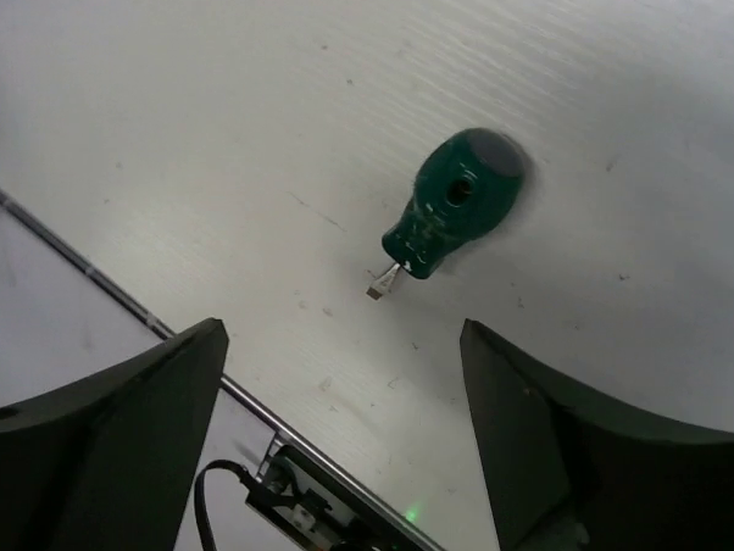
- Is it the case that the spot at pixel (467, 477) lies farther from the camera than the spot at pixel (210, 173)?
- No
- Estimate the true distance between the spot at pixel (521, 412) and the spot at pixel (584, 211). Measure in millimeters.
- 114 millimetres
- How far away from the viewer does the spot at pixel (584, 211) sit (millimeters)?
- 170 millimetres
- Figure out whether the spot at pixel (521, 412) or the spot at pixel (65, 337) is nearer the camera.
- The spot at pixel (521, 412)
- Check whether the spot at pixel (585, 423) lies at a greater depth than the spot at pixel (21, 181).
- No
